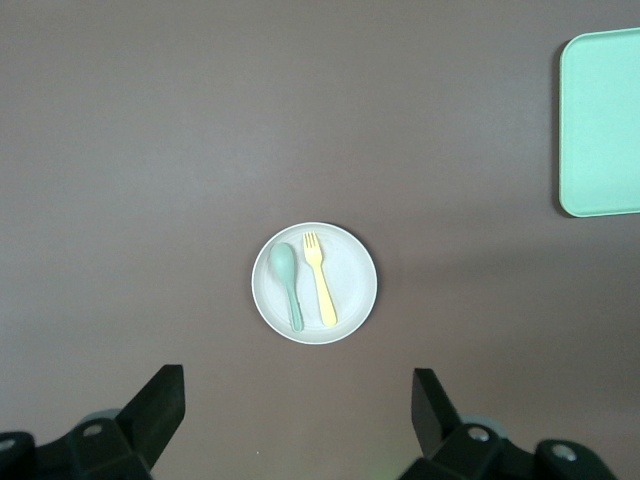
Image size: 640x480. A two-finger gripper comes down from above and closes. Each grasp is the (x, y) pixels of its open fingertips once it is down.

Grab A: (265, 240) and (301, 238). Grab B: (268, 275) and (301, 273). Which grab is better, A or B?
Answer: B

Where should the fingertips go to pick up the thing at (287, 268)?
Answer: [[265, 270], [301, 271]]

